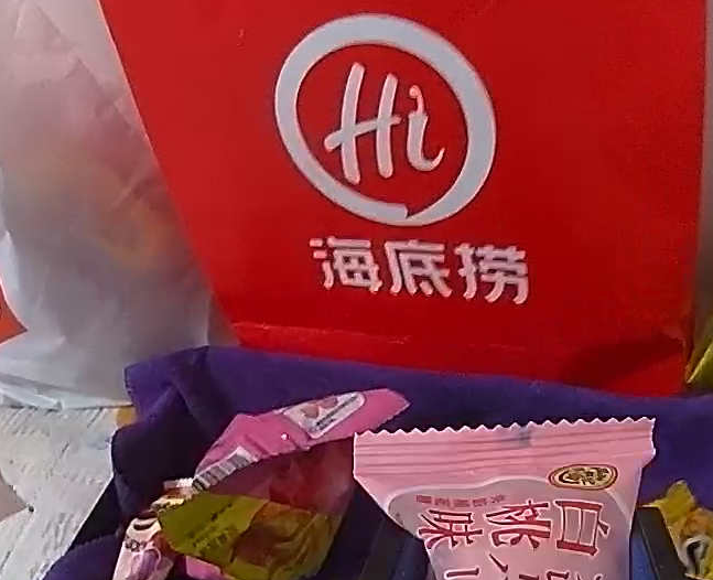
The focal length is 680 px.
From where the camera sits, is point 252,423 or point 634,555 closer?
point 634,555

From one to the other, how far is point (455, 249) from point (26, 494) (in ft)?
0.943

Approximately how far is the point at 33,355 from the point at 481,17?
0.972 feet

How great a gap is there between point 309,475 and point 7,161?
0.203 metres

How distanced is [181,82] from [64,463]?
234 mm

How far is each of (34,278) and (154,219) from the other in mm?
71

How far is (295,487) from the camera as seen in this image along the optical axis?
0.242 m

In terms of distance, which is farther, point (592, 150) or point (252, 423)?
point (252, 423)

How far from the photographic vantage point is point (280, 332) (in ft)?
1.110

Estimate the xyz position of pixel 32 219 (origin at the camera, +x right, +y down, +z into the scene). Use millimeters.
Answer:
(-160, -36, 304)

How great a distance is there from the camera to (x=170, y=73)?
0.258 metres

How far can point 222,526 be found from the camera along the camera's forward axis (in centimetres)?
22.6

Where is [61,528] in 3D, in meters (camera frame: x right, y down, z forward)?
(-0.167, 0.121, 0.329)

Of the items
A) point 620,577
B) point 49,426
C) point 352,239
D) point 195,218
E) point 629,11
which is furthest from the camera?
point 49,426

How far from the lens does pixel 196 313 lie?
1.218ft

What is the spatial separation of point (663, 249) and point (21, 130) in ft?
0.952

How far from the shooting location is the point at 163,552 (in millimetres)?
269

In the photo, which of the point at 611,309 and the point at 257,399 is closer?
the point at 611,309

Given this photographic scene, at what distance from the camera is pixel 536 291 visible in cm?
25.9

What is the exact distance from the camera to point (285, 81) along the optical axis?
24.1cm

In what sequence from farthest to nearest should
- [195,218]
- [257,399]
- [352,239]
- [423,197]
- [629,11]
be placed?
[257,399] → [195,218] → [352,239] → [423,197] → [629,11]

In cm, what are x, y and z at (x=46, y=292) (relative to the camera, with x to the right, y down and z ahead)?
(-16.1, -0.2, 32.6)

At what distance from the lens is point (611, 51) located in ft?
0.628
